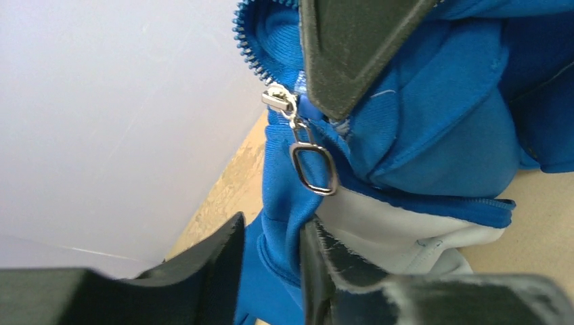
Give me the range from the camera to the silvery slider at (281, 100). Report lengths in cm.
9.5 cm
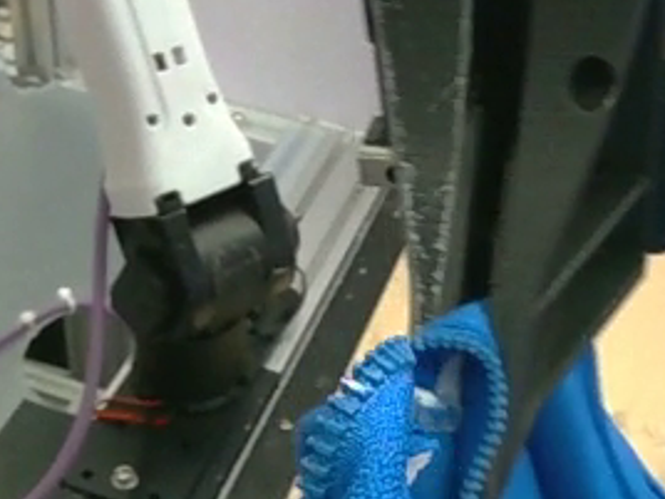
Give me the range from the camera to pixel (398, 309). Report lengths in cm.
73.8 cm
